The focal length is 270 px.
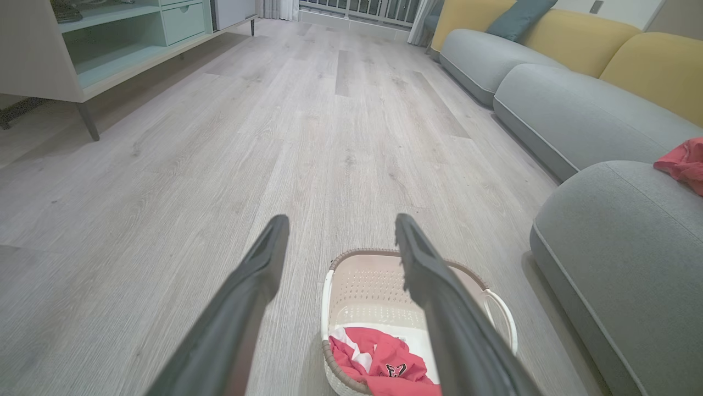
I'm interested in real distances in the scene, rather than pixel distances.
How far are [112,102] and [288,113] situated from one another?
28.87 inches

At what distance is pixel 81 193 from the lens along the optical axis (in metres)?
0.706

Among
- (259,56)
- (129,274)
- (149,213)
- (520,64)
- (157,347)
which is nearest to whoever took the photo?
(157,347)

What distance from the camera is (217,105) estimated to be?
1229mm

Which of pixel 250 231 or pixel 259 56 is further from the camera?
pixel 259 56

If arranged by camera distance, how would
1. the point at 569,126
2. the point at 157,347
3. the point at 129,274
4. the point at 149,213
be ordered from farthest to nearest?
the point at 569,126
the point at 149,213
the point at 129,274
the point at 157,347

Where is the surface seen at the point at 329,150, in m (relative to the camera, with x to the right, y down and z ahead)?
(-0.079, -0.156, 1.085)

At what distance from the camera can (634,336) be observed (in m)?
0.444

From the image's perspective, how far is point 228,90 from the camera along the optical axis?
4.529ft

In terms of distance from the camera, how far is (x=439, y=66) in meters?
2.807

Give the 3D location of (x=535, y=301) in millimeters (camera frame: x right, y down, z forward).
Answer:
(481, 289, 674)

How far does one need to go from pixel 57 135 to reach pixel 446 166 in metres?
1.453

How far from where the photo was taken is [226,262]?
621mm

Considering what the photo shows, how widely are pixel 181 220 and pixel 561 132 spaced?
1.506m

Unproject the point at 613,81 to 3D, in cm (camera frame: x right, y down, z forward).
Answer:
(161.2, -65.4, 155.2)

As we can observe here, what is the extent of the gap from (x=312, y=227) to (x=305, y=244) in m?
0.062

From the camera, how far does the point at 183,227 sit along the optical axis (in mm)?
676

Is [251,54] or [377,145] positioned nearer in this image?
[377,145]

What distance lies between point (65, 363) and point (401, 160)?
1.080 metres

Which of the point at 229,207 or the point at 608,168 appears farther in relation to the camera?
the point at 229,207

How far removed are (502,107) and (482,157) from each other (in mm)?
581

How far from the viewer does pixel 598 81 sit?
128.0 centimetres

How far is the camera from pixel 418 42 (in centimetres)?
363.6
